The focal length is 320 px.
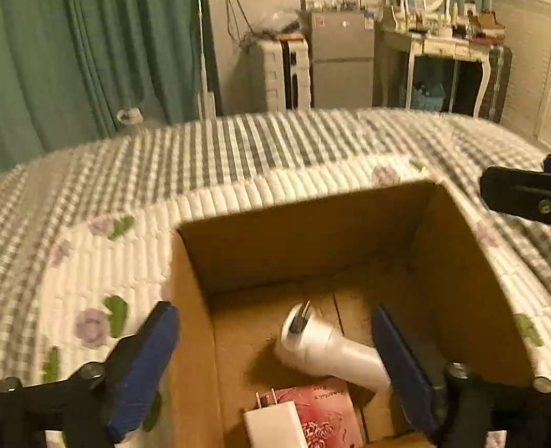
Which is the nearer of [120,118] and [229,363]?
[229,363]

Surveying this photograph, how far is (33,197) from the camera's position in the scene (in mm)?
408

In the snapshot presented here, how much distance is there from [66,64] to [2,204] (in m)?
1.684

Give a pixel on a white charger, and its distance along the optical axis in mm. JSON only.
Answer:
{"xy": [277, 438], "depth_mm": 194}

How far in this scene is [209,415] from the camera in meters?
0.197

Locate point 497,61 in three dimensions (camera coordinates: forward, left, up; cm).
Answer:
(168.6, -163.4, 119.3)

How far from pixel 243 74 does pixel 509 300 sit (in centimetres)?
213.5

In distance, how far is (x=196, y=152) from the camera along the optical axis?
474 millimetres

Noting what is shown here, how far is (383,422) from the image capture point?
0.720ft

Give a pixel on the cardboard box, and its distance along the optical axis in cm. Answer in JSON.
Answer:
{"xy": [467, 284], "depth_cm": 21.8}

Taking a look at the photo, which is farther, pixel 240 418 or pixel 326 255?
pixel 326 255

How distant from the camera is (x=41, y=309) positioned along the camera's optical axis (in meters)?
0.272

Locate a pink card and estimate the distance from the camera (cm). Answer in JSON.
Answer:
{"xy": [327, 417], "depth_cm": 21.9}

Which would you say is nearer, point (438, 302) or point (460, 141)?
point (438, 302)

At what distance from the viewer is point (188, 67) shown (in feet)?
6.294

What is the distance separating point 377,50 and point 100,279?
2.229 metres

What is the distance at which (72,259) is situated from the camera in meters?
0.327

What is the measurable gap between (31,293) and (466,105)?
107.87 inches

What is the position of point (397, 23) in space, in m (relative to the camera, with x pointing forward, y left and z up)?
(1.656, -0.792, 1.298)

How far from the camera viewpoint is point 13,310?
25.1cm
